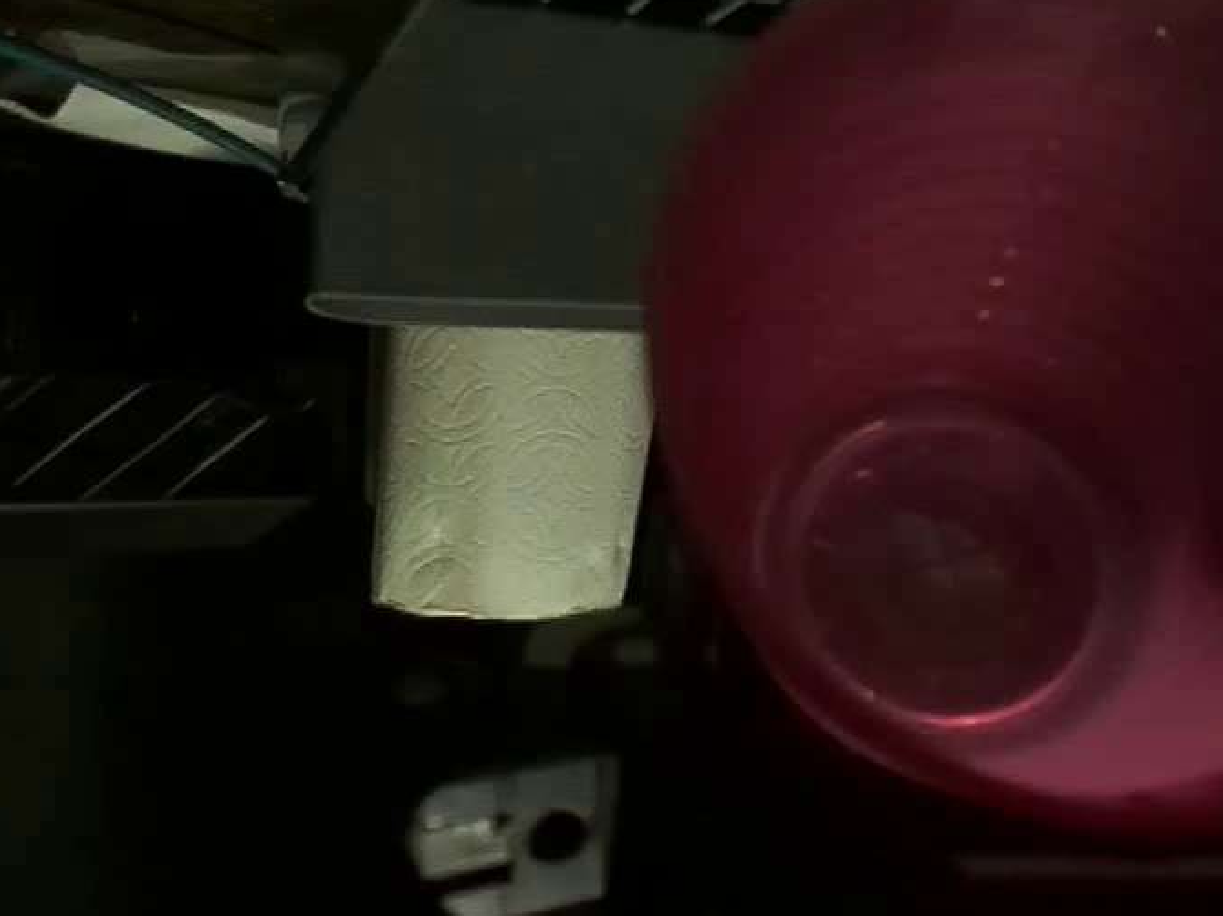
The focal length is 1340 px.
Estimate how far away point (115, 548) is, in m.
0.285
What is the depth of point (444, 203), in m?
0.444
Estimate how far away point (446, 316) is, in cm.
46.6
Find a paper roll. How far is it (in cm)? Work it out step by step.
Position in the image: (513, 405)
Endpoints: (377, 467), (642, 480)
Size in the image = sqrt((642 - 377)**2 + (480 - 467)**2) = 265 px
Real size ~ 12.9 cm
Distance from the camera = focal length * real size / size in the image = 1340 * 12.9 / 265 = 65.2 cm
